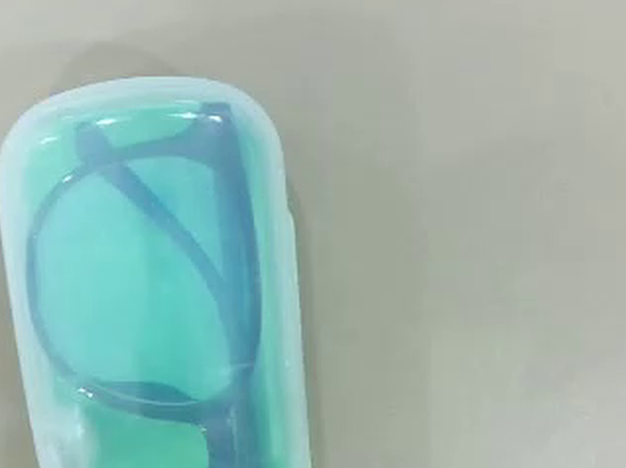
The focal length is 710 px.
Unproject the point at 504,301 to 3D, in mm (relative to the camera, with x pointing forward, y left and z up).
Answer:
(187, -52, -18)

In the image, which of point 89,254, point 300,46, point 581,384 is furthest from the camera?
point 581,384

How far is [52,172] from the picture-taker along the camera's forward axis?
0.470ft

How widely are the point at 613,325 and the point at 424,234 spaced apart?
6.6 cm

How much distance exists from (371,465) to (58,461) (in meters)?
0.082

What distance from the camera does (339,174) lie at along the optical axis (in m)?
0.175

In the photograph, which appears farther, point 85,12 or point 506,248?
point 506,248

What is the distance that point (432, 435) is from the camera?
0.609ft

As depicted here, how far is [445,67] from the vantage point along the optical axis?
0.179 meters

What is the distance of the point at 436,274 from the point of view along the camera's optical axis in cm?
18.2

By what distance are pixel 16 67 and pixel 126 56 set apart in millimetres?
27

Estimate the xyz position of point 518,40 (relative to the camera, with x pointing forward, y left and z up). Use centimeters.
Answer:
(18.3, -5.5, 5.3)

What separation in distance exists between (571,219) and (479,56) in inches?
2.02

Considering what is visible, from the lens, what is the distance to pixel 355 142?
0.176 m

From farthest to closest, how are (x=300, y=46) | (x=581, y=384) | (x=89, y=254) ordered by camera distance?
(x=581, y=384) → (x=300, y=46) → (x=89, y=254)

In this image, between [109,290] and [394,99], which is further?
[394,99]

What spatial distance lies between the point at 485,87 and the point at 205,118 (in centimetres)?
7.7

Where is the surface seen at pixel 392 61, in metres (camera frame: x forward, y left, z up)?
(0.176, -0.020, 0.043)

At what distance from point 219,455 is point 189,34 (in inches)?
3.86

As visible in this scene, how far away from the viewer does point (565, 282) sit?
19.0 cm

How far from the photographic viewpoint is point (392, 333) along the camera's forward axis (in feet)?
0.594

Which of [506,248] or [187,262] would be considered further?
[506,248]

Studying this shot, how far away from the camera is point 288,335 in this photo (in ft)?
0.552
